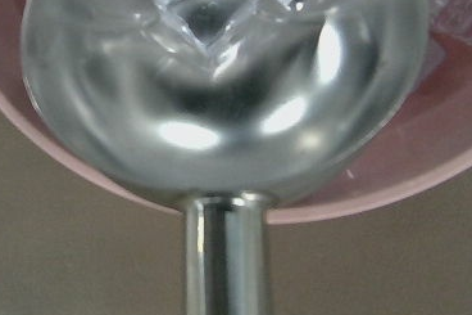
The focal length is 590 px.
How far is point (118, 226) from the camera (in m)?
0.26
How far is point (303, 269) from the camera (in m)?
0.24
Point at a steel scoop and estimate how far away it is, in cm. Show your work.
Position in the image: (218, 80)
Edges: (42, 118), (387, 118)
Apparent span = 387 - 42 = 345 px
True span ≈ 8.2 cm
Depth = focal length * true span / apparent span = 590 * 8.2 / 345 = 14.0 cm
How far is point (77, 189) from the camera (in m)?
0.27
